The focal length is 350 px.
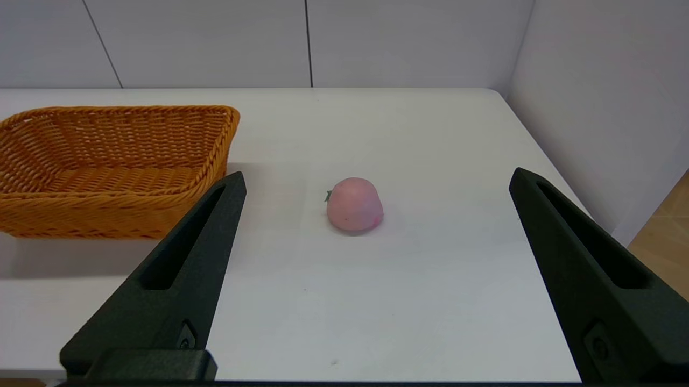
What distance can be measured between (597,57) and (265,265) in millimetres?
489

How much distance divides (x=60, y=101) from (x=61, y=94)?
0.132 ft

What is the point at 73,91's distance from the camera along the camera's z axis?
71.7cm

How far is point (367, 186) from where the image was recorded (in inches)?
14.30

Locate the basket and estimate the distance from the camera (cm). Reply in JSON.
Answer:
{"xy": [113, 162], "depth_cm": 47.8}

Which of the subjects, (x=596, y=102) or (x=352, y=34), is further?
(x=352, y=34)

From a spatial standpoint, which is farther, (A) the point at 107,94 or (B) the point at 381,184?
(A) the point at 107,94

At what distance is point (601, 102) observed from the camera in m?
0.439

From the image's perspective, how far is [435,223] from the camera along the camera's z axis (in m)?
0.393

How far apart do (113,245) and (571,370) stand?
1.464ft

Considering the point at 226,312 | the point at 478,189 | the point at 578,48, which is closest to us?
the point at 226,312

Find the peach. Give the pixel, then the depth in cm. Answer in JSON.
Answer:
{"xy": [354, 204], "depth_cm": 35.3}

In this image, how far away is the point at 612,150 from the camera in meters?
0.421

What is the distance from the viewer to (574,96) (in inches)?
19.41

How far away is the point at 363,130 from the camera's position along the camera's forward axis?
22.21 inches

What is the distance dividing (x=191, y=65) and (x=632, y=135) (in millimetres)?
720

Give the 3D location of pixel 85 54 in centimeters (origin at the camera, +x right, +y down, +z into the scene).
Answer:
(-51.0, -27.8, 67.8)

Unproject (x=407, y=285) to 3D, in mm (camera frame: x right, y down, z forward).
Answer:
(59, 85, 329)

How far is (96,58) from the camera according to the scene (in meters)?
0.683
